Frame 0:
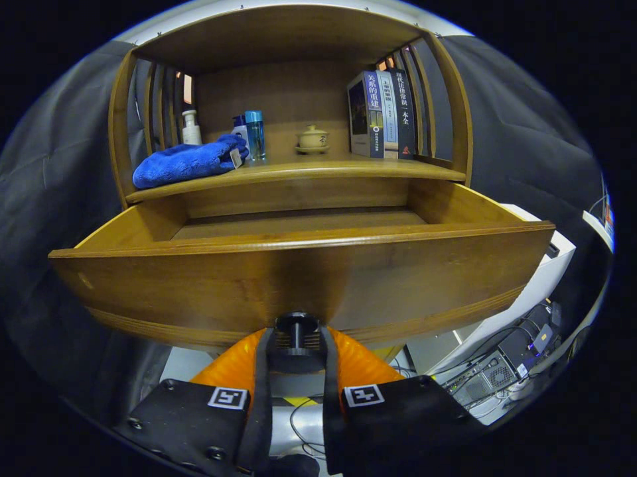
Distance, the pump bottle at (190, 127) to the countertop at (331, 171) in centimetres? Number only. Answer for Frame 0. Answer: 40.9
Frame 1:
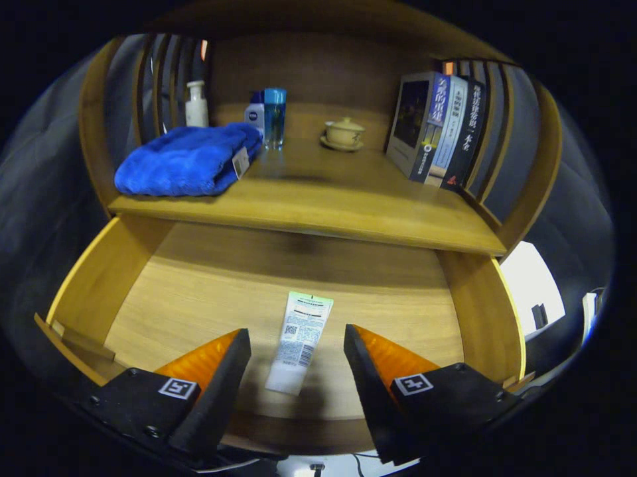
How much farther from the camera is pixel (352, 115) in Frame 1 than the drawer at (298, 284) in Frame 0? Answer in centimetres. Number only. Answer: 28.7
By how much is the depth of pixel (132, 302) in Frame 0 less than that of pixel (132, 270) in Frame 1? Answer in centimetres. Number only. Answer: 10.7
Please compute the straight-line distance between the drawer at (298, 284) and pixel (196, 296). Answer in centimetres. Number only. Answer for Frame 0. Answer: 7.6
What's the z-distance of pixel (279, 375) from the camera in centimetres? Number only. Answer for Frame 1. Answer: 18.2
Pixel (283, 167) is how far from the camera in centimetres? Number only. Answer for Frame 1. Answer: 30.8
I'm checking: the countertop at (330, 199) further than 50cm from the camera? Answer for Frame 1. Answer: no
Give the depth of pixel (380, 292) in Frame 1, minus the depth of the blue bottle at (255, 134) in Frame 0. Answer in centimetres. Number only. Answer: -15.4
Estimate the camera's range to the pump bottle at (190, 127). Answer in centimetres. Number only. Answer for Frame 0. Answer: 39.5
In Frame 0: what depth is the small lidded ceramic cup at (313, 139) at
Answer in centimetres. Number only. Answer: 47.7
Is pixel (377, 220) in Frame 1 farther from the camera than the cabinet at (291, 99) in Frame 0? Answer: no
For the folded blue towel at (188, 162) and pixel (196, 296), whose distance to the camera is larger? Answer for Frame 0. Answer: folded blue towel at (188, 162)
